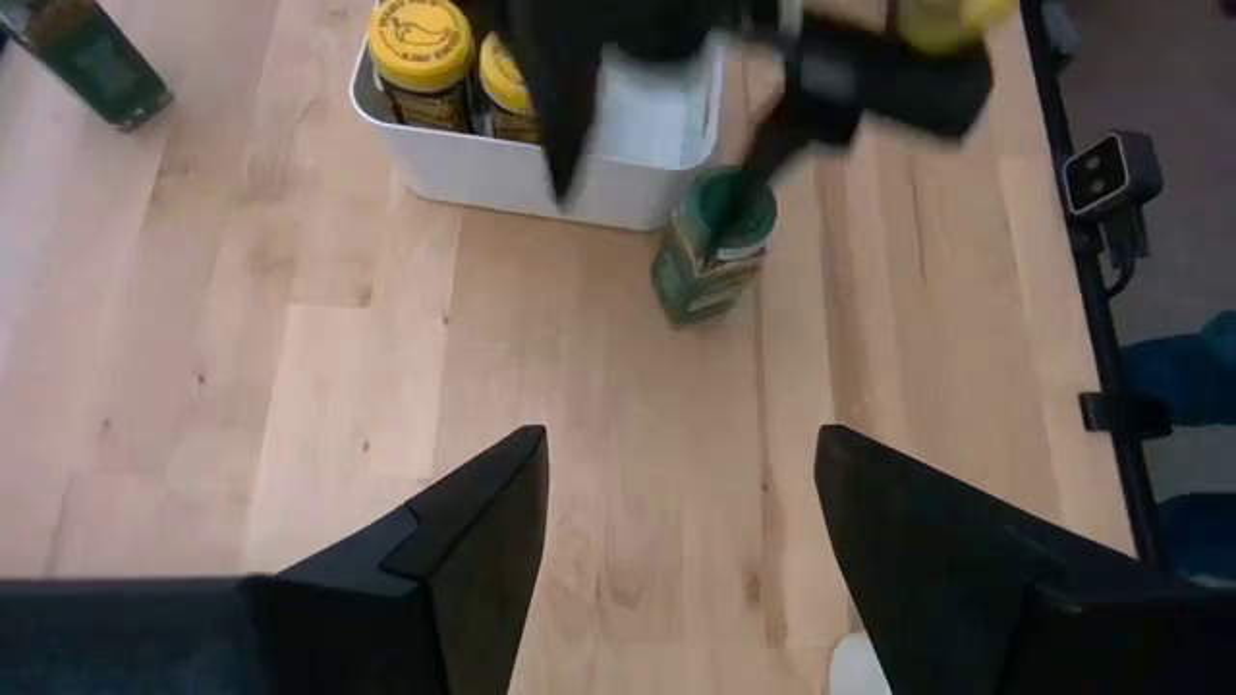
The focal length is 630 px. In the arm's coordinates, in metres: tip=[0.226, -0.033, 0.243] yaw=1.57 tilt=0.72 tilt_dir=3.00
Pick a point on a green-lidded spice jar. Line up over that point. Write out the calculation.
Green-lidded spice jar: pixel (705, 267)
Spot straight below the gripper: (586, 549)
Offset right in the image: about 0.049 m
Offset up in the image: about 0.128 m
Image right, in the arm's axes = (cos(yaw), sin(yaw)) = (cos(1.57), sin(1.57)) = (0.001, 1.000)
Image up, in the arm's axes = (-sin(yaw), cos(yaw)) = (-1.000, 0.001)
Move = offset right * image right + offset up * image up = 0.049 * (0.001, 1.000) + 0.128 * (-1.000, 0.001) = (-0.128, 0.049) m
Goal = tip + move = (0.226, -0.033) + (-0.128, 0.049) = (0.098, 0.016) m
Distance to move = sqrt((-0.128)^2 + 0.049^2) = 0.137 m
Lined up already (within 0.02 m)? 0.137 >= 0.02, so no
